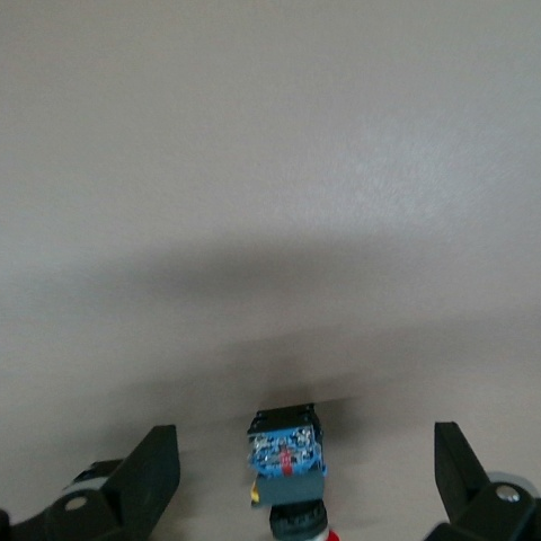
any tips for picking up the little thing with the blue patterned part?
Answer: grip it gently by its sides
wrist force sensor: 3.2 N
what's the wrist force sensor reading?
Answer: 3.2 N
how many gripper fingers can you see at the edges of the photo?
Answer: there are two, one on each side.
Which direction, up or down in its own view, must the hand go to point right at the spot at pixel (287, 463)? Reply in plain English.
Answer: It's down.
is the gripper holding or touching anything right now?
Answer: no, there's nothing between its fingers that it's gripping.
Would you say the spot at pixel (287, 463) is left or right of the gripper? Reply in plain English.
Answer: left
